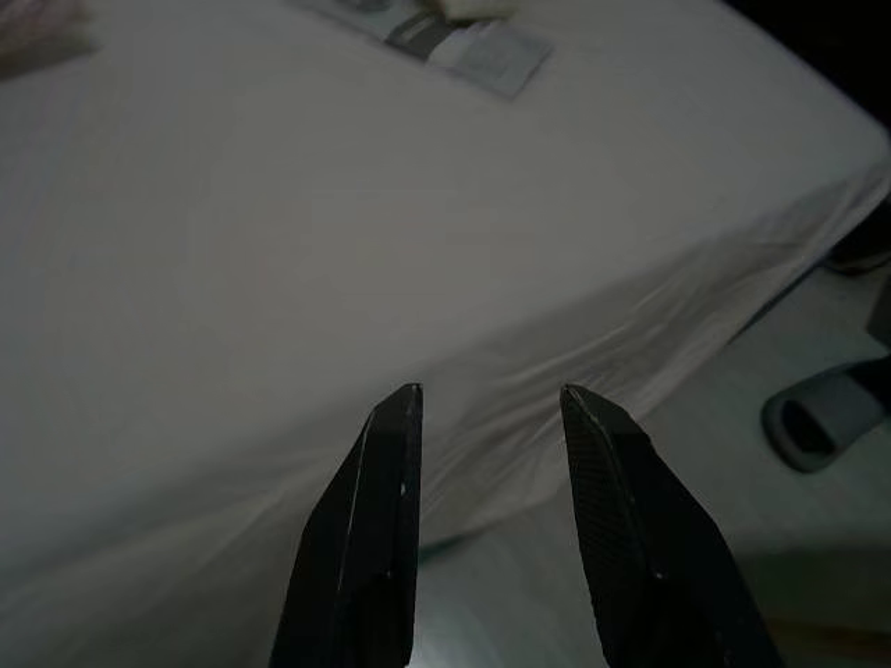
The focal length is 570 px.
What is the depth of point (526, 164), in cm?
40.8
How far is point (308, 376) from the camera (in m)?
0.268
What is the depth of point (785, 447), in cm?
86.6
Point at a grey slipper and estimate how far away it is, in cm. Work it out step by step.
Pixel: (822, 419)
Opposite edges: (774, 447), (864, 389)
Span in the image = sqrt((864 - 774)^2 + (447 - 389)^2) = 107 px
Physical span: about 16.4 cm
Distance from the camera = focal length * physical span / span in the image = 570 * 16.4 / 107 = 87.4 cm
